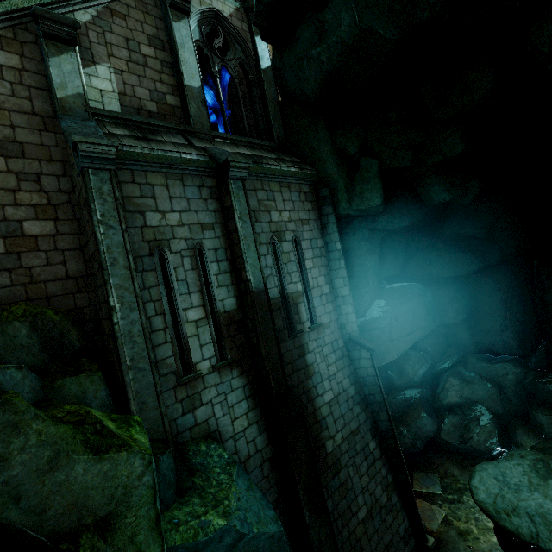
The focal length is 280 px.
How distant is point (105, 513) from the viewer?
2881mm

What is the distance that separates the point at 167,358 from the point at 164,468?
2.09 metres

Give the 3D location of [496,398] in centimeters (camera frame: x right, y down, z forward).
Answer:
(1094, 606, 1370)

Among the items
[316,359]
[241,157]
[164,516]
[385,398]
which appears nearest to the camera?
[164,516]

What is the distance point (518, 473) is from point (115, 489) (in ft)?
25.5

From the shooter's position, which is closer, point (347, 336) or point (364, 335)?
point (347, 336)

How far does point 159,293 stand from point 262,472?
16.9 feet

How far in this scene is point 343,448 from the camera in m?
8.77

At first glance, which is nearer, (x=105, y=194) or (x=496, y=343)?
(x=105, y=194)

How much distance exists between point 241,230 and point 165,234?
183 centimetres

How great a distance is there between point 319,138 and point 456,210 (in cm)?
749

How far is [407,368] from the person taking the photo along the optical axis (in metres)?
15.0

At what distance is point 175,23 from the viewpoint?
8.02 m

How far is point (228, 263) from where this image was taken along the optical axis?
24.4 feet

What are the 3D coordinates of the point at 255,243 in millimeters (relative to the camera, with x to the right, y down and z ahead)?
(-540, -862, 7355)

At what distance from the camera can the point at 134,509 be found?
9.98 ft

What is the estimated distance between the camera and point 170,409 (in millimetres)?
6035

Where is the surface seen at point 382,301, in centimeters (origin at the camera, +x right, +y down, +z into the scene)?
(520, 124, 1348)

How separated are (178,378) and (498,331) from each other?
15245mm

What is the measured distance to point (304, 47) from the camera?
25.6 feet

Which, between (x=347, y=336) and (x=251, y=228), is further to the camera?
(x=347, y=336)

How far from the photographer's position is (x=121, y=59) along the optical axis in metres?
7.34

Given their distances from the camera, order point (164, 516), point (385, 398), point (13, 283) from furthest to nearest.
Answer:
point (385, 398), point (13, 283), point (164, 516)
